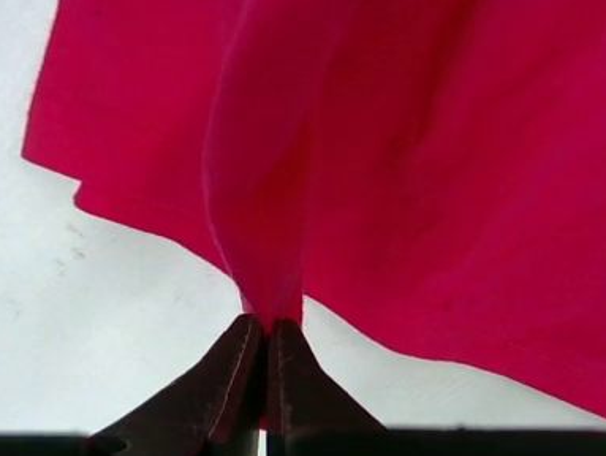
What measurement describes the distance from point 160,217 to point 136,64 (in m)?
0.057

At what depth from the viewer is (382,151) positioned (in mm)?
221

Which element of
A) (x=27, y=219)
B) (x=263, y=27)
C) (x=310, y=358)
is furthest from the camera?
(x=27, y=219)

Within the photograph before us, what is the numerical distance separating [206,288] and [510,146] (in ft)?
0.420

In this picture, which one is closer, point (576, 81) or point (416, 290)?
point (576, 81)

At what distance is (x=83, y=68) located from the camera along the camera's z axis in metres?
0.212

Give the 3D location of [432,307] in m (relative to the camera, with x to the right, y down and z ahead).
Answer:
(0.052, 0.032, 0.246)

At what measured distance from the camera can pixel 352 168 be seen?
223 mm

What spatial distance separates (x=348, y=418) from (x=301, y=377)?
18 millimetres

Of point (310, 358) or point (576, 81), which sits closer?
point (310, 358)

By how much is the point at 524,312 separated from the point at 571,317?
0.063 ft

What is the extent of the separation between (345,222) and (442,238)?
37mm

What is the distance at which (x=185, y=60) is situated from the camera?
21.1cm

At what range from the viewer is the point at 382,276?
9.50 inches

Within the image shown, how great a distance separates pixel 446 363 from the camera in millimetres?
263

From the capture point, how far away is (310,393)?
3.70 inches

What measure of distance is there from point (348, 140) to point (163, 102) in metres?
0.066

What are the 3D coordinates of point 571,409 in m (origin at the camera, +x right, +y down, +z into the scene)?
(0.119, 0.080, 0.272)

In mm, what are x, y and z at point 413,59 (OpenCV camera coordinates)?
(37, -56, 208)

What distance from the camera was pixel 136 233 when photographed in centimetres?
24.0

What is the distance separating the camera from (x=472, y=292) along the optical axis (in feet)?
0.799

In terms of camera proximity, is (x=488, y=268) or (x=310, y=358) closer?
(x=310, y=358)

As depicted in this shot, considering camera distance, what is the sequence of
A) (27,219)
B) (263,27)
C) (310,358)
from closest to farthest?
1. (310,358)
2. (263,27)
3. (27,219)
